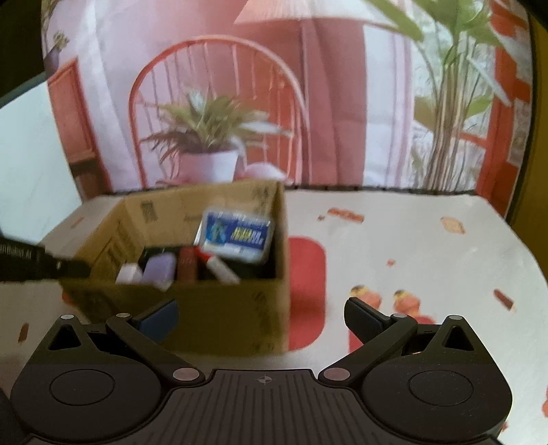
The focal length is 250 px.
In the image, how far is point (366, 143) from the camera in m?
0.440

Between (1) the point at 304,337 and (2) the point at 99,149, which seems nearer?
(1) the point at 304,337

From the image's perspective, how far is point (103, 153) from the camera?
1.895 ft

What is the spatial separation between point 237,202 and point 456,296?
0.285 m

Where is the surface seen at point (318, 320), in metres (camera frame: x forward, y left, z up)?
(0.246, -0.057, -0.082)

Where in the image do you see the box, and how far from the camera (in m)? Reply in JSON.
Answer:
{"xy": [219, 308], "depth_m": 0.168}

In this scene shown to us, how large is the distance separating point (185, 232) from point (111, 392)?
285mm

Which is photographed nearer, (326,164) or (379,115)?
(379,115)

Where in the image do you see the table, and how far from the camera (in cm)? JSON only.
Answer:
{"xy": [411, 253], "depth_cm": 30.4}

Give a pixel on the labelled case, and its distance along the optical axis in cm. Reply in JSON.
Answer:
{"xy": [236, 236], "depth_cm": 27.8}

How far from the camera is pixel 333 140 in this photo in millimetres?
454

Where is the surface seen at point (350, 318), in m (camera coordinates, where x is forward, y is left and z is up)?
(0.114, -0.043, -0.038)

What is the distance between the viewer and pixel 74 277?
0.189m

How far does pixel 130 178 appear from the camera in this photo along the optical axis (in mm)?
613

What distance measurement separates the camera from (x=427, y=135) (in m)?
0.391

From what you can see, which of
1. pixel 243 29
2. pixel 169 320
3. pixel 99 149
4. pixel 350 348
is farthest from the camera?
pixel 99 149

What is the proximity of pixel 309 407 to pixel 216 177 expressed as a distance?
553 mm

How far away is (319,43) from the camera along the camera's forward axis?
340mm

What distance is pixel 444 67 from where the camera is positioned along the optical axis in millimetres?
294

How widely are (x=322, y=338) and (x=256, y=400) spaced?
198 mm
